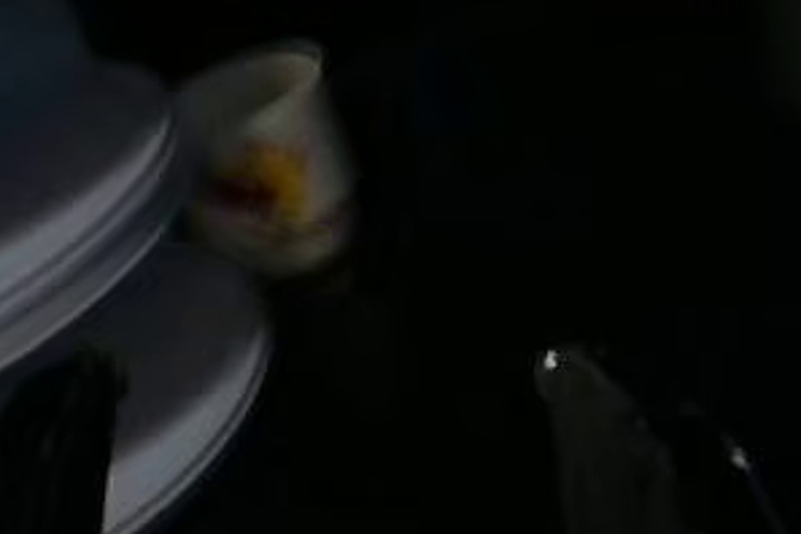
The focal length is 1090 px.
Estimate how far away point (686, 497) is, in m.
0.077
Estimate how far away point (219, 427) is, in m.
0.416
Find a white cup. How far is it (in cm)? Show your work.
Pixel: (273, 203)
Opposite edges: (234, 60), (295, 273)
Size in the image = √((295 - 234)² + (273 - 60)²) = 222 px
Physical size ≈ 10.6 cm
Distance = focal length · physical size / size in the image = 1090 · 10.6 / 222 = 52.0 cm
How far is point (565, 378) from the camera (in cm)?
10.5
